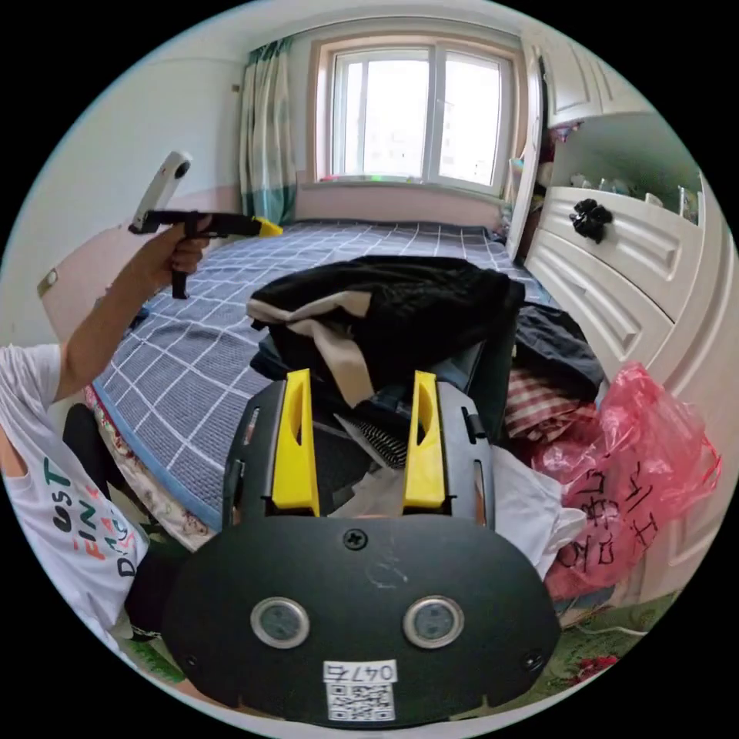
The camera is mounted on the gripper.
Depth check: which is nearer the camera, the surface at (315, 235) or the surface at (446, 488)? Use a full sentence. Comparing how far the surface at (315, 235) and the surface at (446, 488) are from the camera, the nearer is the surface at (446, 488).
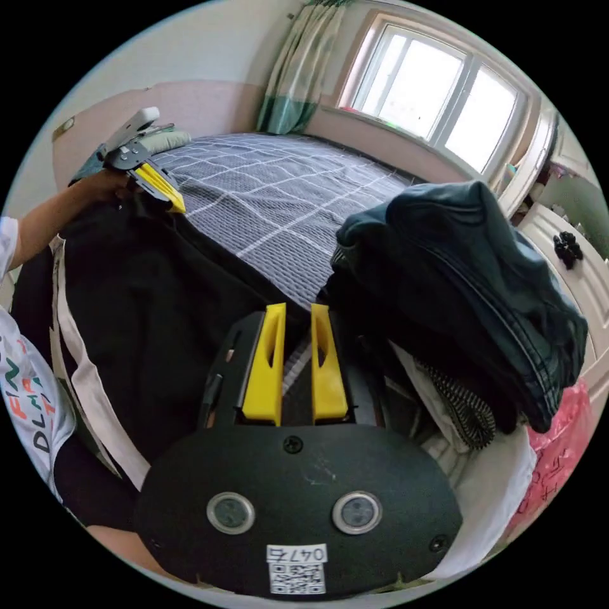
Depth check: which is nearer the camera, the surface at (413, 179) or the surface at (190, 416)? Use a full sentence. Comparing how far the surface at (413, 179) and the surface at (190, 416) are from the camera, the nearer is the surface at (190, 416).
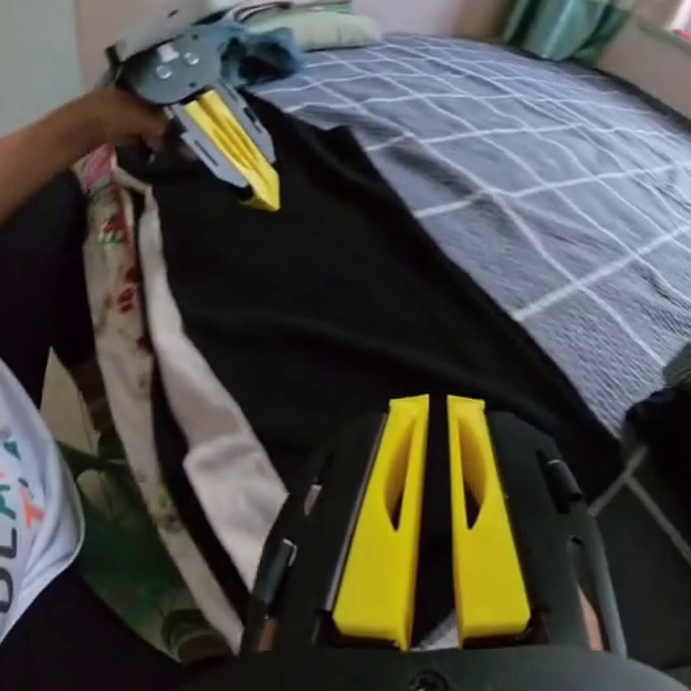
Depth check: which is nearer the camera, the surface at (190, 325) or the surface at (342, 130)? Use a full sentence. Comparing how far the surface at (190, 325) and the surface at (342, 130) are from the camera, the nearer is the surface at (190, 325).
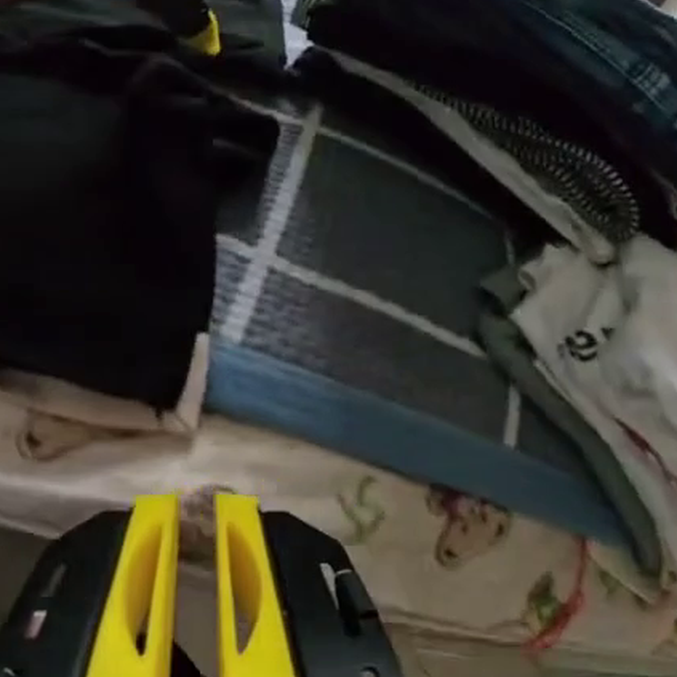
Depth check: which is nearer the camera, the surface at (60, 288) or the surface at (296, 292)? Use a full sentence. Comparing how far the surface at (60, 288) and the surface at (296, 292) are from the camera, the nearer is the surface at (60, 288).
